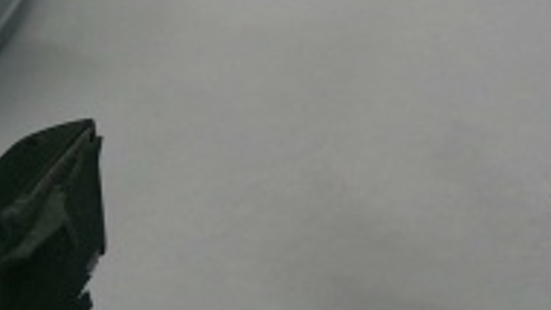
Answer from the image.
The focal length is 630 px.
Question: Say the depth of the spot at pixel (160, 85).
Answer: 7.0 inches

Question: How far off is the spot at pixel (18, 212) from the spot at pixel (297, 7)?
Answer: 5.3 inches

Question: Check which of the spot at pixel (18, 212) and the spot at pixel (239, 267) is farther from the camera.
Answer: the spot at pixel (239, 267)

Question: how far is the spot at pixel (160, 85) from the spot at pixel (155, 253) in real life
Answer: 2.0 inches

